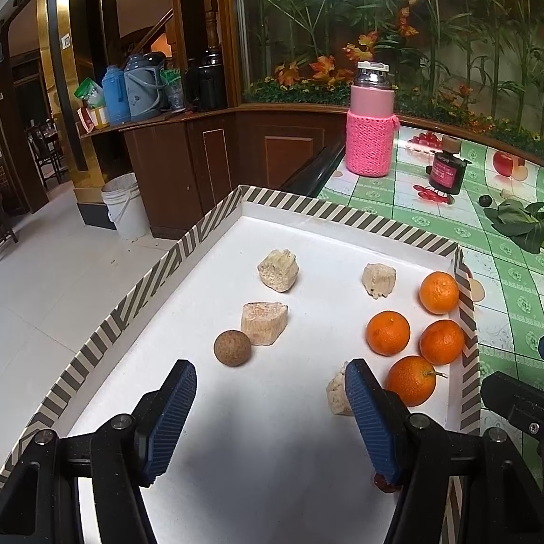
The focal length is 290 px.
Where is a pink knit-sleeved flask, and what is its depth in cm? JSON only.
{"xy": [373, 123], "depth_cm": 34.7}
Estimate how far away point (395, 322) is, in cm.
17.3
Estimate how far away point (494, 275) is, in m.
0.240
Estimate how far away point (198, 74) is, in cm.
101.0
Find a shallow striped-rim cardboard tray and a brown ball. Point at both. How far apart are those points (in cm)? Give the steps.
Shallow striped-rim cardboard tray: at (96, 359), depth ≈ 14.8 cm
Brown ball: at (233, 348), depth ≈ 16.8 cm
Offset in the image plane ≈ 8.4 cm
Depth offset = 16.8 - 14.8 = 2.0 cm
Straight-line distance = sqrt(offset in the image plane^2 + depth offset^2) = sqrt(8.4^2 + 2.0^2) = 8.6 cm
